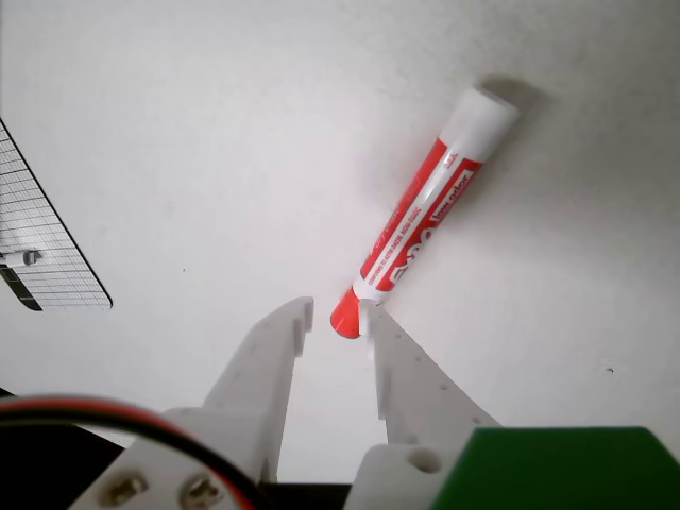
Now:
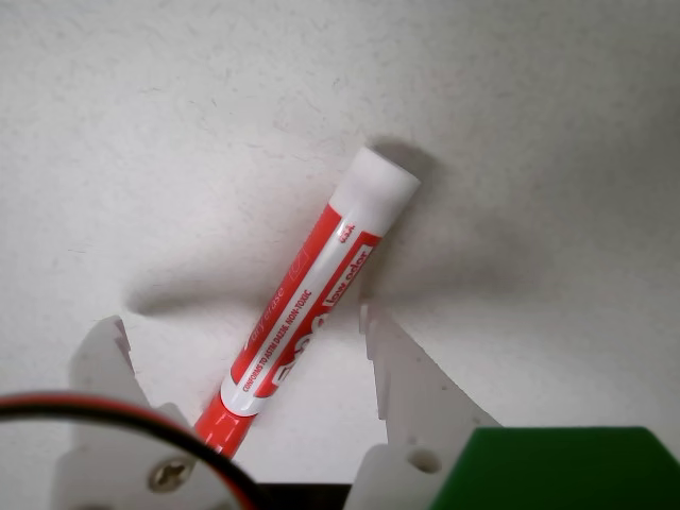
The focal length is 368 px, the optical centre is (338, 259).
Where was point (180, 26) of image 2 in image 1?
[332, 5]
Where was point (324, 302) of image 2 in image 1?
[431, 217]
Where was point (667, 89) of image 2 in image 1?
out of view
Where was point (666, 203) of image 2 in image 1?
out of view
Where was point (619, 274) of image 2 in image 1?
out of view
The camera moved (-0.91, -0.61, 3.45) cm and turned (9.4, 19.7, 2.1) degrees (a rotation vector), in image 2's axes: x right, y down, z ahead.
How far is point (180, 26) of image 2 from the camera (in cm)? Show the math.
Match in image 1: (332, 5)
Lens distortion: small
Without the rotation = (332, 5) rotated by (-9.4, -19.7, -2.1) degrees = (198, 75)
Shift in y = 75 - 26 = 49 px
Pixels from centre = 75 - 259 = -184 px
Depth = (focal length * move down - pixels from centre * move ahead) / shift = (368 * (-0.61) - (-184) * 3.45) / 49 = (-224.48 - (-634.8)) / 49 = 410.32 / 49 = 8.4 cm
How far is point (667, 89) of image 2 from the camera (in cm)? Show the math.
Match in image 1: out of view, so can't triangulate
Estimated depth: about 9.6 cm
